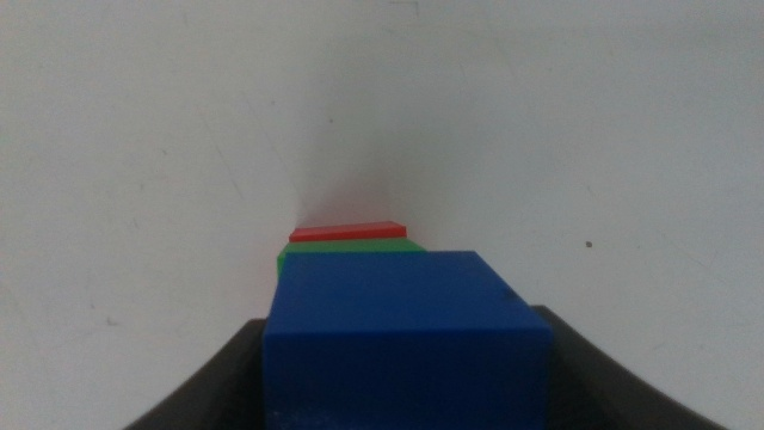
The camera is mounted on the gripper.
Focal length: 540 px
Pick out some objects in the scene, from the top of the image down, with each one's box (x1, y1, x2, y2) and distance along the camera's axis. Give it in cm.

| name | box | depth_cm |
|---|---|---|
| red block | [289, 221, 407, 242] | 27.0 |
| green block | [277, 238, 425, 276] | 25.6 |

